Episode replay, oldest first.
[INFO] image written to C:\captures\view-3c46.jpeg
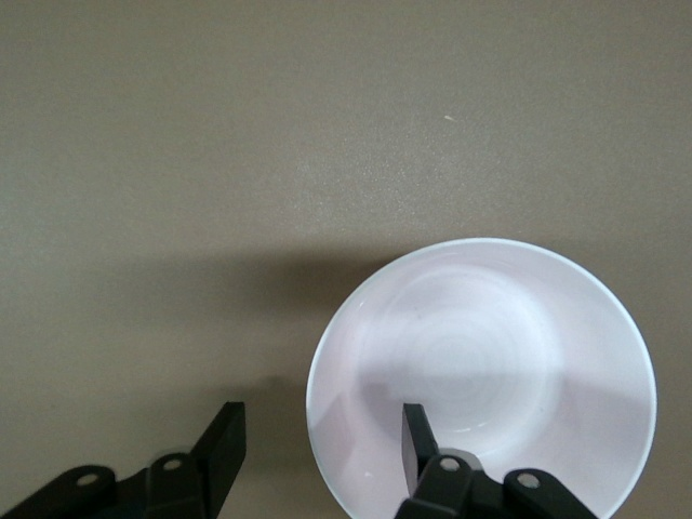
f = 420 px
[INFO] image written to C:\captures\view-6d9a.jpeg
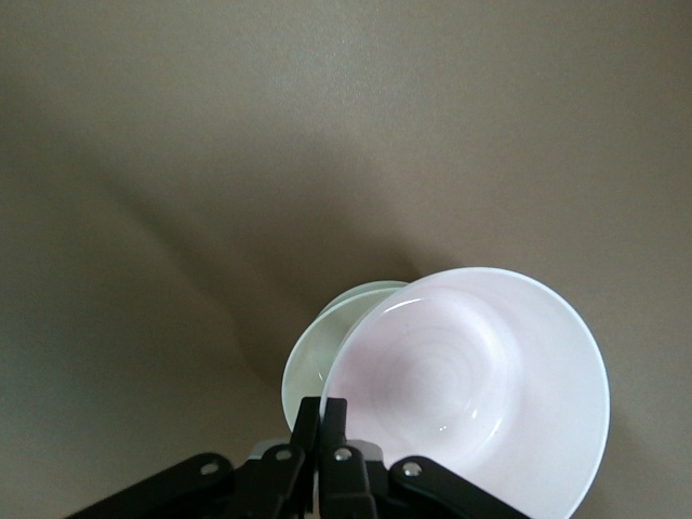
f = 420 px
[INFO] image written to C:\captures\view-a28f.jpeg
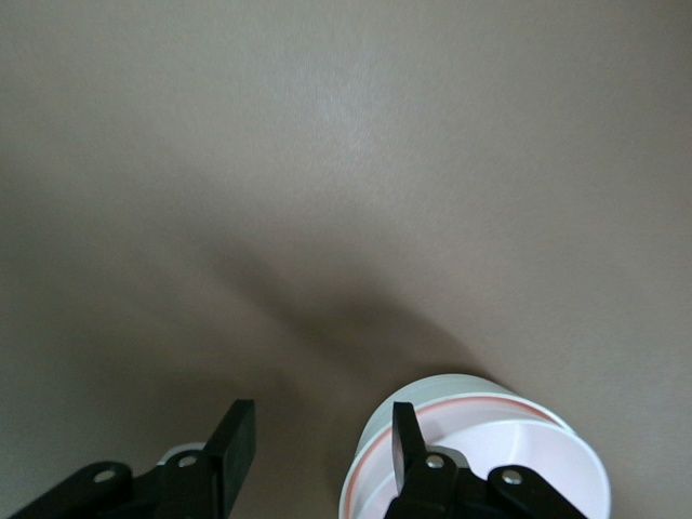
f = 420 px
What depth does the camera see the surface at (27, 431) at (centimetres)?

approx. 21.9 centimeters

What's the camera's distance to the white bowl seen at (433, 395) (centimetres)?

approx. 19.2 centimeters

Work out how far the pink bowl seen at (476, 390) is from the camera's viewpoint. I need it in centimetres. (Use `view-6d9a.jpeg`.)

approx. 19.8 centimeters

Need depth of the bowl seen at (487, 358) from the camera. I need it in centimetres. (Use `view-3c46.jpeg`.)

approx. 18.6 centimeters

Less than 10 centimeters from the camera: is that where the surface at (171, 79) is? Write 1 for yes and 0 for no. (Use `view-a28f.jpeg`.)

0

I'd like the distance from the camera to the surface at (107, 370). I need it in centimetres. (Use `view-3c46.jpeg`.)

approx. 19.7 centimeters

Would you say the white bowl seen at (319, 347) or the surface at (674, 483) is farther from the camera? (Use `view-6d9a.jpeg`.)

the surface at (674, 483)

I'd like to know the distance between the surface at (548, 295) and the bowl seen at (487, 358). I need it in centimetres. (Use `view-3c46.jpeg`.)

approx. 3.9 centimeters

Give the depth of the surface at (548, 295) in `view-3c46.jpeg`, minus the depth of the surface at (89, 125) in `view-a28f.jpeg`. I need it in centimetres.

-2.6 centimeters

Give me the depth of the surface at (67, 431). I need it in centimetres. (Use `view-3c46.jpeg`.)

approx. 20.0 centimeters

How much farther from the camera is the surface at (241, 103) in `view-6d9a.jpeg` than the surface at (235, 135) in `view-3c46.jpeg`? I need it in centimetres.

3.2 centimeters

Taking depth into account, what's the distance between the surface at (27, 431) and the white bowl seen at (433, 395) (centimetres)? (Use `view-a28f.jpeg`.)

approx. 21.1 centimeters

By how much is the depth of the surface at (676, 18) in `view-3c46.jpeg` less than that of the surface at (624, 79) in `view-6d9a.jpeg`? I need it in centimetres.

5.5 centimeters

